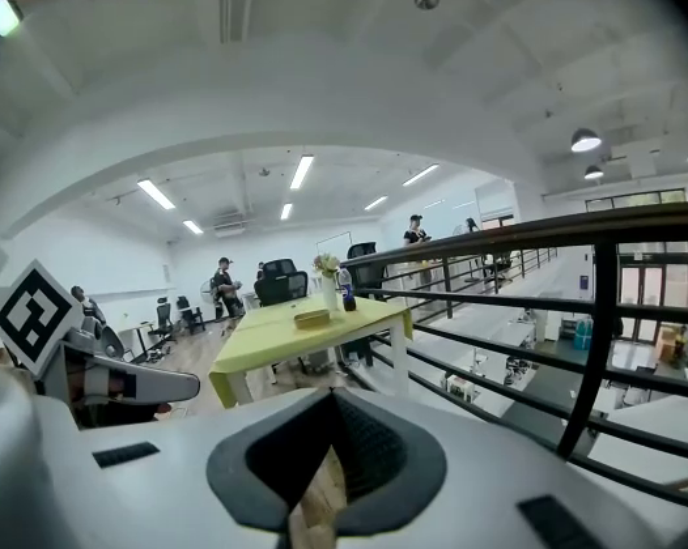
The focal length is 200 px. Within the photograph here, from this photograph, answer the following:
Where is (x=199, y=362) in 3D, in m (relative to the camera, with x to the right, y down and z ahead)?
(-2.270, 1.358, 2.460)

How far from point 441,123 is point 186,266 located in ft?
22.84

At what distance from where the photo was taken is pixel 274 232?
574.0cm

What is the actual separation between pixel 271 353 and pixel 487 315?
105.72 inches

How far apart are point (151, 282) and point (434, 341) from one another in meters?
6.46

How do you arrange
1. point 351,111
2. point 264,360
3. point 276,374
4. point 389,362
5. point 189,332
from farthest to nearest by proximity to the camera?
point 189,332 → point 276,374 → point 351,111 → point 389,362 → point 264,360

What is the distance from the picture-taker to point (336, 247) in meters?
5.03

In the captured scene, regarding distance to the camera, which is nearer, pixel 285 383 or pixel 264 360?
pixel 264 360

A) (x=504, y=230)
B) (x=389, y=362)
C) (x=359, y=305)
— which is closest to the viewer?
(x=504, y=230)

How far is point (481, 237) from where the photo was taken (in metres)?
0.57

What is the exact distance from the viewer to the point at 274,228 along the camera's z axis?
5.75 metres

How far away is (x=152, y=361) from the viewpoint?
2639 millimetres

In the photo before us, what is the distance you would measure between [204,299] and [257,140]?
5508 mm

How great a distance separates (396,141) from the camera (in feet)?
6.21

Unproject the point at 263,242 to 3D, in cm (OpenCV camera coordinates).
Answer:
(-240.2, -99.5, 564.8)

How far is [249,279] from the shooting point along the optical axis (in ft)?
17.99

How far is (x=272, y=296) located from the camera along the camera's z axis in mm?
1799

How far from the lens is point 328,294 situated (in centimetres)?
104.7

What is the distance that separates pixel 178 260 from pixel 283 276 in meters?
5.63

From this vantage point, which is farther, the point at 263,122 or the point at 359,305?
the point at 263,122

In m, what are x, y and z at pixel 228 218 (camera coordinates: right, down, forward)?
(-3.403, -1.713, 5.263)

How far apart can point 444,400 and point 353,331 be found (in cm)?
79.4
